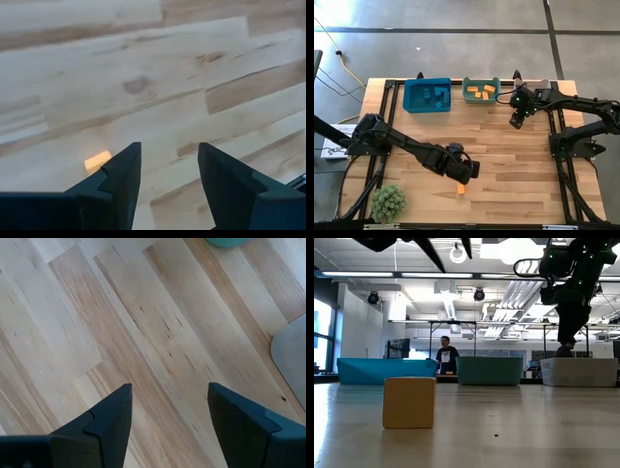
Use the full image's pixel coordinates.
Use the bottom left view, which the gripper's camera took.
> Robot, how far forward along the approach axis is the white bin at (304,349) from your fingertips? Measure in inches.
Something like 2.2 inches.
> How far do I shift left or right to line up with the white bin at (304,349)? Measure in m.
Approximately 0.105 meters right.
